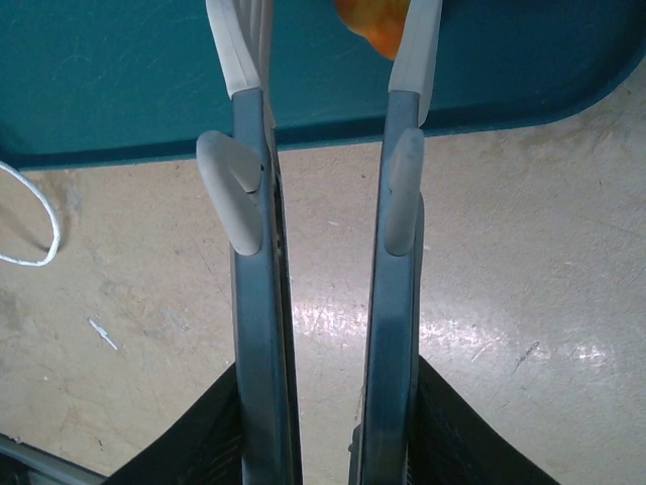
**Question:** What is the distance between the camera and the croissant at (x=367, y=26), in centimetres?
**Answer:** It's 13.7 centimetres away.

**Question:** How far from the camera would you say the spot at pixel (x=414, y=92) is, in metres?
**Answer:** About 0.083 metres from the camera.

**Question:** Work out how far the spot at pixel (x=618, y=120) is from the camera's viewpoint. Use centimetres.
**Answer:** It's about 13.8 centimetres away.

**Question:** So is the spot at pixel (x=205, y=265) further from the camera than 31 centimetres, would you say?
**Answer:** no

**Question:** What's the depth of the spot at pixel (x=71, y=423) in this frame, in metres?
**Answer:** The spot at pixel (x=71, y=423) sits about 0.355 metres away.

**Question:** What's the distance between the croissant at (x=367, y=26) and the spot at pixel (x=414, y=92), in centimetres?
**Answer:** About 6.9 centimetres.

